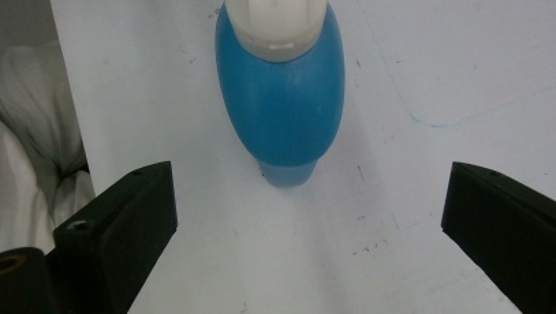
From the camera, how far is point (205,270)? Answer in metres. 0.260 m
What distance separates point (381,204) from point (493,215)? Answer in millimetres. 193 mm
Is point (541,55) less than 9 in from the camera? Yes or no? No
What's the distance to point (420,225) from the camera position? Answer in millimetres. 260 mm
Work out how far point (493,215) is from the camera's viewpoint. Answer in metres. 0.076 m
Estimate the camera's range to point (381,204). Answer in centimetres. 26.4 cm
